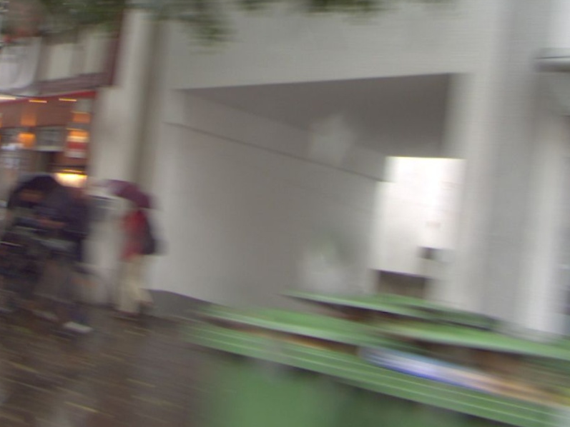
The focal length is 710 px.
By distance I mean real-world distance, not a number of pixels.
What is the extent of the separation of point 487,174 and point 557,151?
2.02 feet

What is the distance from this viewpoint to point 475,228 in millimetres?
7183

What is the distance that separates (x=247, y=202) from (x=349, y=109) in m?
2.23

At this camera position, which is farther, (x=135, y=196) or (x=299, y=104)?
(x=299, y=104)

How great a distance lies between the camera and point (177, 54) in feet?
31.6

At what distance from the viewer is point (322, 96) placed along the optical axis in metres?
8.95

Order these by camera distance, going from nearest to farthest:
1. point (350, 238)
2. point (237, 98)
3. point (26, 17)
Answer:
point (26, 17) → point (237, 98) → point (350, 238)

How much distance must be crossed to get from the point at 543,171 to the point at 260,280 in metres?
5.39

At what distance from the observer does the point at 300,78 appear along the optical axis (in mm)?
8448

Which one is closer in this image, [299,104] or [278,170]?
[299,104]

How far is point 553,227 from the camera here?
6799 millimetres

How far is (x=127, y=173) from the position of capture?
33.3ft

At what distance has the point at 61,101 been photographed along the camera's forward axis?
407 inches

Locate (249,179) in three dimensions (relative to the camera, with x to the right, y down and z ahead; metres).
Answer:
(-0.55, -0.50, 10.98)

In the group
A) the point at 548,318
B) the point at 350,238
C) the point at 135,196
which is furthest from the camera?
the point at 350,238

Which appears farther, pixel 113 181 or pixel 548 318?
pixel 113 181

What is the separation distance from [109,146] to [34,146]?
6.14 ft

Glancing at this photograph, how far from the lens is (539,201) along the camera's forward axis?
6681 millimetres

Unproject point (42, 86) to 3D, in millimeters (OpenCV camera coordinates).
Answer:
(-3884, -1989, 10891)

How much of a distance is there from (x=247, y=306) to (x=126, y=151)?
3020 millimetres

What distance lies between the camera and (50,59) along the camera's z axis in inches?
426

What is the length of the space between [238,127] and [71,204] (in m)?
3.63

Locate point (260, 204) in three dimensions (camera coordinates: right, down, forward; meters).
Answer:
(-0.39, -0.13, 11.19)
